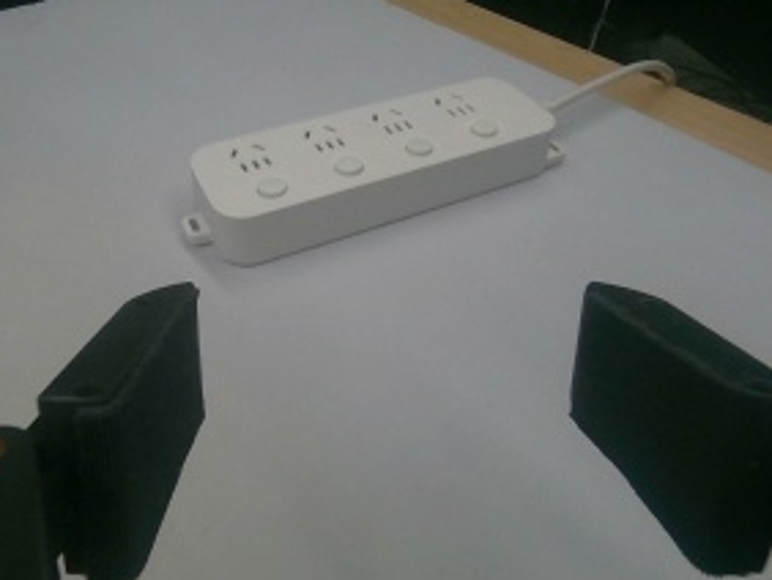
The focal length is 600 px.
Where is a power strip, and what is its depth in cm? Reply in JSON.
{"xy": [313, 181], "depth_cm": 29.4}
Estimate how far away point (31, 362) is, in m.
0.26
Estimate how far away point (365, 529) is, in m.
0.21
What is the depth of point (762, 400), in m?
0.07
